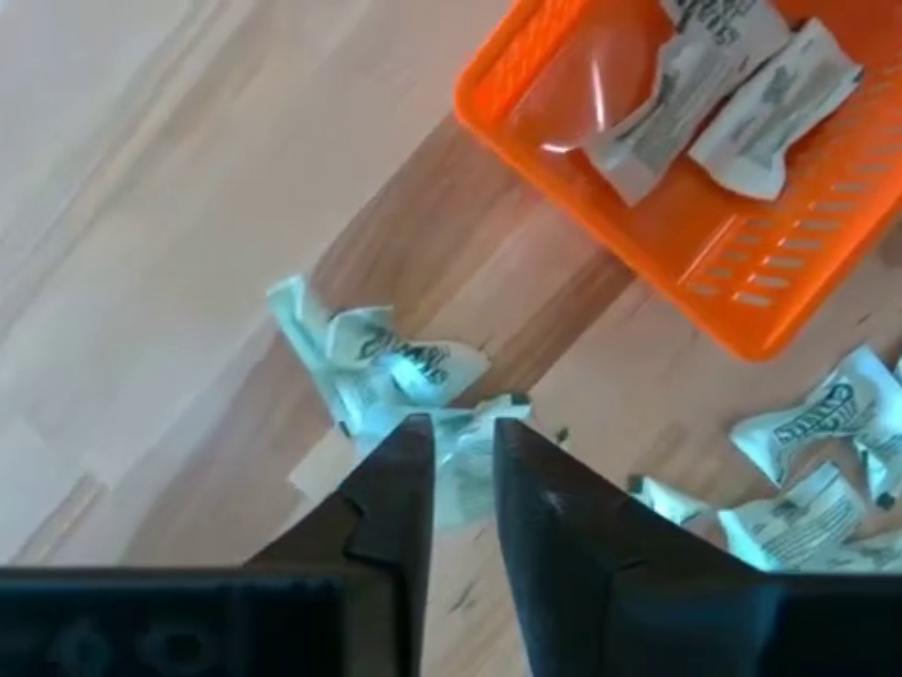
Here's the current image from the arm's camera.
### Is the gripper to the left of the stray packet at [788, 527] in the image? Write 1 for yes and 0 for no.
1

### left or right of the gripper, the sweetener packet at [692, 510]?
Should be right.

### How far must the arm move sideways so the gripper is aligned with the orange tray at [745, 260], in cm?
Approximately 9.6 centimetres to the right.

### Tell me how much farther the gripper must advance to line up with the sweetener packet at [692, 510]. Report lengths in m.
0.094 metres in the pointing direction.

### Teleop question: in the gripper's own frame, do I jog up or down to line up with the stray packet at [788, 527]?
It's down.

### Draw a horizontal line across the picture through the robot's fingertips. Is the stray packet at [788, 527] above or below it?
In the picture, the stray packet at [788, 527] is below the robot's fingertips.

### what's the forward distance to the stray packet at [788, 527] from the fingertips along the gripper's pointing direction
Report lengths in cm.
8.7 centimetres.

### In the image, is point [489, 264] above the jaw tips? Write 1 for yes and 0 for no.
1.

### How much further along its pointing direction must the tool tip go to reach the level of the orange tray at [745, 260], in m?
0.097 metres from the fingertips.

